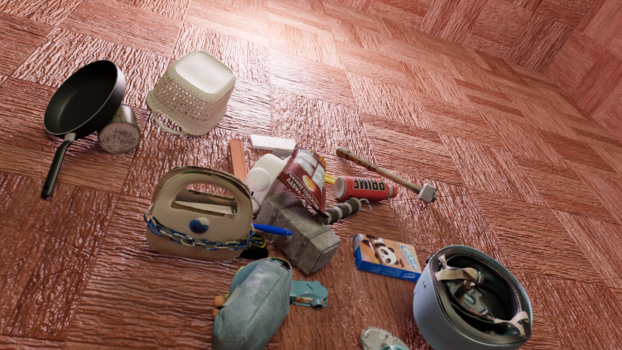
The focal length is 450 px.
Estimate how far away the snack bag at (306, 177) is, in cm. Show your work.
Opposite edges: (279, 174), (328, 217)
Physical size parallel to the image plane ~ 14.4 cm
Size in pixels = sqrt((328 - 279)**2 + (217 - 174)**2) = 65 px
Distance = focal length * physical size / size in pixels = 450 * 14.4 / 65 = 99.7 cm
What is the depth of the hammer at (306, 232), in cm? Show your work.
Opposite edges: (265, 199), (329, 262)
Physical size parallel to the image plane ~ 20.9 cm
Size in pixels = sqrt((329 - 265)**2 + (262 - 199)**2) = 90 px
Distance = focal length * physical size / size in pixels = 450 * 20.9 / 90 = 104.5 cm
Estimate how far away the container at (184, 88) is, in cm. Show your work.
Opposite edges: (219, 60), (165, 130)
Physical size parallel to the image plane ~ 23.6 cm
Size in pixels = sqrt((219 - 165)**2 + (130 - 60)**2) = 88 px
Distance = focal length * physical size / size in pixels = 450 * 23.6 / 88 = 120.7 cm
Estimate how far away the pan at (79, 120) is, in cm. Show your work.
Opposite edges: (125, 88), (41, 196)
Physical size parallel to the image plane ~ 29.0 cm
Size in pixels = sqrt((125 - 41)**2 + (196 - 88)**2) = 137 px
Distance = focal length * physical size / size in pixels = 450 * 29.0 / 137 = 95.3 cm
